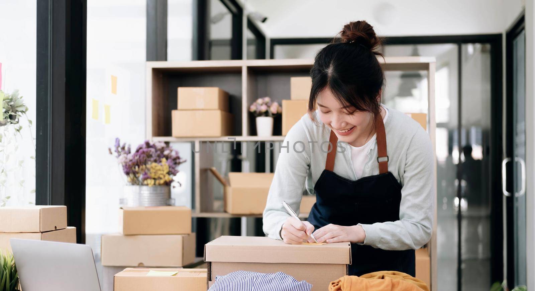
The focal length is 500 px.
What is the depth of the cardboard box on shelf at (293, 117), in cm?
274.4
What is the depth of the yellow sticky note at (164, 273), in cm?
121.8
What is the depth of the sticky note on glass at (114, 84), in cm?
250.0
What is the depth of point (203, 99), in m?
2.777
